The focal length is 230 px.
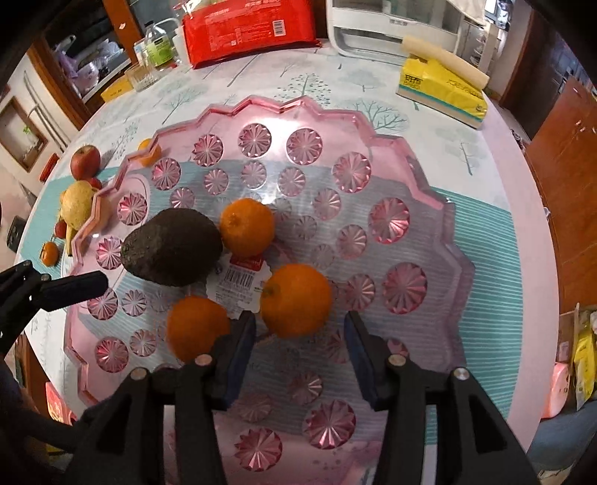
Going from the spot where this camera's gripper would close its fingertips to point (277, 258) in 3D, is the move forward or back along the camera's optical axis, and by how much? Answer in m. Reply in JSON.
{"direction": "forward", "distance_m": 0.040}

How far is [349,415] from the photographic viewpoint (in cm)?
9.3

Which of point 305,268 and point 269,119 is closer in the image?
point 305,268

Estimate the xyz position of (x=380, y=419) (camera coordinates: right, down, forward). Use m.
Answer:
(0.038, 0.076, 0.082)

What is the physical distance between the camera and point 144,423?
4.2 cm

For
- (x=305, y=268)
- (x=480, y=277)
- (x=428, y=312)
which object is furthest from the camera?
(x=480, y=277)

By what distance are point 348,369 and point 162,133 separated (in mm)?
226

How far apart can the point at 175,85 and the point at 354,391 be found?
22.95 inches

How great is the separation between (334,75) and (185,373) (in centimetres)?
40.5

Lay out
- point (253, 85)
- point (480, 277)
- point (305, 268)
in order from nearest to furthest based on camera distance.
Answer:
point (305, 268)
point (480, 277)
point (253, 85)

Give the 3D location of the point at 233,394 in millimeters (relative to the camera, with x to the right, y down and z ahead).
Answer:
(-24, 50, 70)

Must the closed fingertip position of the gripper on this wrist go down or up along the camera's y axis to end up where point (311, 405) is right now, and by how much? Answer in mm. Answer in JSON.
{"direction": "down", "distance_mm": 47}

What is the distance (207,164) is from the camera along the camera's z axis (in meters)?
0.173

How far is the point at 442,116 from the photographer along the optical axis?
228mm

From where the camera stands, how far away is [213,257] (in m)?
0.145

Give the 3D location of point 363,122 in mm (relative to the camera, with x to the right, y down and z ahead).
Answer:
(44, -90, 130)

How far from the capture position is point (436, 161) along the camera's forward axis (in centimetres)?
19.9

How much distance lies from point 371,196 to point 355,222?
2.0 cm

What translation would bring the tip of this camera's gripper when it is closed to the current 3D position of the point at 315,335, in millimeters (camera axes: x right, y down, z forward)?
(9, 14, 9)

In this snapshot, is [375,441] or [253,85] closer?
[375,441]

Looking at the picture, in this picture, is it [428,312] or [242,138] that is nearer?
[428,312]

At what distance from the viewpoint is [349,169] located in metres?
0.147

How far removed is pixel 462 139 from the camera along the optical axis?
0.693 ft

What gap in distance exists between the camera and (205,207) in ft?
0.595

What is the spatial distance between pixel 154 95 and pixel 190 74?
9.7 centimetres

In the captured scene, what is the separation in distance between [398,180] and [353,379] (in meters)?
0.118

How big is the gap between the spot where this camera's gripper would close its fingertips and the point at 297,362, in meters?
0.030
